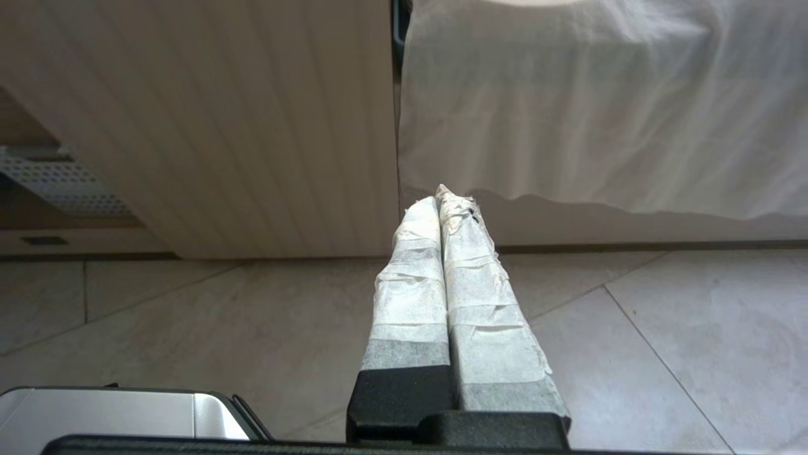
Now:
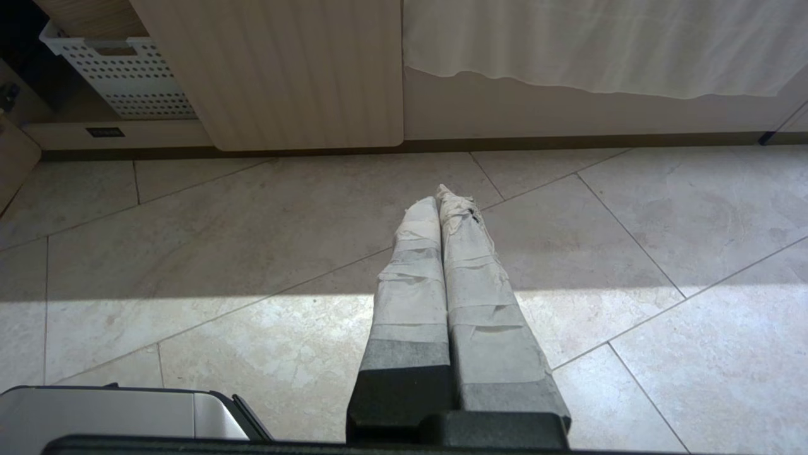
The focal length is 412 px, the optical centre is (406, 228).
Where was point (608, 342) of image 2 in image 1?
out of view
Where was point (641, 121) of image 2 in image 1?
[683, 230]
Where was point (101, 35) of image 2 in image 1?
[31, 138]
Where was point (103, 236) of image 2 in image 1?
[39, 366]
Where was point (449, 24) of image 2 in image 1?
[457, 148]
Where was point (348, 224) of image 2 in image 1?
[333, 355]
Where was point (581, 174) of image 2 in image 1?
[609, 287]
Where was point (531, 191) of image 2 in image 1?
[551, 310]
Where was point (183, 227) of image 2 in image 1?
[136, 356]
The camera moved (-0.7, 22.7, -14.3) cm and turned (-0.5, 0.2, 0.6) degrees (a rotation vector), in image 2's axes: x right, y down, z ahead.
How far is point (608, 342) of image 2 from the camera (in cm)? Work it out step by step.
Same point in image 1: out of view, so can't triangulate
Depth by eye ≈ 72.8 cm
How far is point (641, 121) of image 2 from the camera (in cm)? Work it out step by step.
Same point in image 1: (683, 230)
Lens distortion: small
Without the rotation = (683, 230) rotated by (0.5, -0.2, -0.6) degrees = (681, 224)
Parallax in y = 224 − 121 = 103 px
Pixels from centre = 224 − 228 = -4 px
Depth = (focal length × move down − pixels from centre × move ahead) / parallax = (412 × 22.7 − (-4) × (-14.3)) / 103 = (9352.4 − 57.2) / 103 = 9295.2 / 103 = 90.2 cm
